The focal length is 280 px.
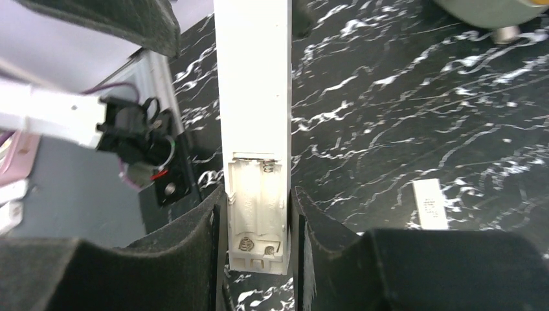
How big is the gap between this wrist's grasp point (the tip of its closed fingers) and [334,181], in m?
0.266

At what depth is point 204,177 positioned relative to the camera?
489mm

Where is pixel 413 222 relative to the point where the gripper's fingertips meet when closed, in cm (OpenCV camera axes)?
(17.8, 6.1, 19.4)

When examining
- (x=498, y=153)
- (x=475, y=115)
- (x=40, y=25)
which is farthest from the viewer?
(x=40, y=25)

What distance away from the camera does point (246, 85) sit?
0.384 ft

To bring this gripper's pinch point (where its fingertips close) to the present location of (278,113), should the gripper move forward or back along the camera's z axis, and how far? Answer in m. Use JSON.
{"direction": "back", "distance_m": 0.030}

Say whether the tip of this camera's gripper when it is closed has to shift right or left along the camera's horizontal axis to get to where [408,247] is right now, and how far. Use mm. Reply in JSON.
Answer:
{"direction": "right", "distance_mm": 24}

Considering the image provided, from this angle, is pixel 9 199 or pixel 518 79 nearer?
pixel 518 79

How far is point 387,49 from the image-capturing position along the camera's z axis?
17.07 inches

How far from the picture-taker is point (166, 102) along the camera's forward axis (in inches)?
23.33

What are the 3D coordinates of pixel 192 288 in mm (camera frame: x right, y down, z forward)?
(-22, 35, 75)

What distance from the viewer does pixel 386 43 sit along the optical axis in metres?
0.438

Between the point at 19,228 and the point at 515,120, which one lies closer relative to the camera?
the point at 515,120

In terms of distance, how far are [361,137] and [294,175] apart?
0.369ft

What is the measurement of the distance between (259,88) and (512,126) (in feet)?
1.203

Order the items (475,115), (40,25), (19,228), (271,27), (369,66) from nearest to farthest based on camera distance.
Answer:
1. (271,27)
2. (475,115)
3. (369,66)
4. (40,25)
5. (19,228)

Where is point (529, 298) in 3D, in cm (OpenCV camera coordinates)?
(2.7, 1.5, 3.0)

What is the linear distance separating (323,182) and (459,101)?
21.0 cm

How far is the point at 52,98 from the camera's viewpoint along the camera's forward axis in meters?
0.371

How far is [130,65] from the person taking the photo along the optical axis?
69.1 cm

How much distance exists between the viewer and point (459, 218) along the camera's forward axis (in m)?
0.326

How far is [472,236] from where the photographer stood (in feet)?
0.113

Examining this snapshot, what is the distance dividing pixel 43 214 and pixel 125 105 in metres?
0.421

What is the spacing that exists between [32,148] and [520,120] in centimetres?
100.0

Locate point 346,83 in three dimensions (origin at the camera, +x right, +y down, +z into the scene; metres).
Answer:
(0.113, -0.117, 0.442)

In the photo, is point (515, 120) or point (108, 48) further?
point (108, 48)

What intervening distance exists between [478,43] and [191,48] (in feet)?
1.732
